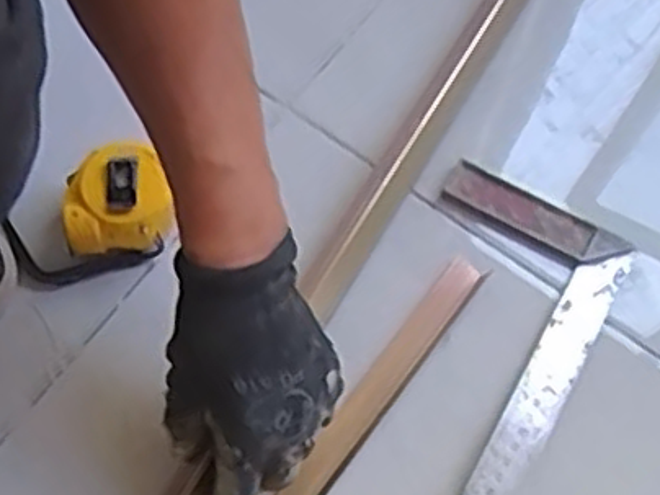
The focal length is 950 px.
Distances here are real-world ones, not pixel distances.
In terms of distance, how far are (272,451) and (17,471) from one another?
0.544 feet

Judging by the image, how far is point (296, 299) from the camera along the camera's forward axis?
483mm

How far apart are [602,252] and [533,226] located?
4.4 centimetres

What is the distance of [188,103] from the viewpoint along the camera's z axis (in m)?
0.43

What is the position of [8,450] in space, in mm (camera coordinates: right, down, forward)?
(-186, 117, 533)

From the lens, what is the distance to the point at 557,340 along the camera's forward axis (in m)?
0.57

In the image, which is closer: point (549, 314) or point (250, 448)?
point (250, 448)

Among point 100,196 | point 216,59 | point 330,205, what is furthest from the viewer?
point 330,205

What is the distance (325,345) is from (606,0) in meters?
0.35

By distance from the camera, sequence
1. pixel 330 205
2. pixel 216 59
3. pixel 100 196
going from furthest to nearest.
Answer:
pixel 330 205
pixel 100 196
pixel 216 59

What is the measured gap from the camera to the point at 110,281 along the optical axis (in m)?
0.58

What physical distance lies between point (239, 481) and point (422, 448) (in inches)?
4.98

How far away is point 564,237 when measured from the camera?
59.6 centimetres

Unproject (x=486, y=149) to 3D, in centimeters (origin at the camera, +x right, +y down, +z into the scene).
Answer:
(9.8, -6.2, 62.0)

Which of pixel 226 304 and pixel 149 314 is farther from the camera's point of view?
pixel 149 314

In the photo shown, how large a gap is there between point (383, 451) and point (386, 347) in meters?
0.07

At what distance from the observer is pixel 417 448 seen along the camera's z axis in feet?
1.79

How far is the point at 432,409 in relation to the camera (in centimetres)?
55.9

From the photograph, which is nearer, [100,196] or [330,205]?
[100,196]

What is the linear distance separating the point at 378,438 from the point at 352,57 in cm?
25.8

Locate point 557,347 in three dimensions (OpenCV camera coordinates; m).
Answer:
(0.134, 0.059, 0.568)

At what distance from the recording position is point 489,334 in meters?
0.57

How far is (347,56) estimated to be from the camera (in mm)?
650
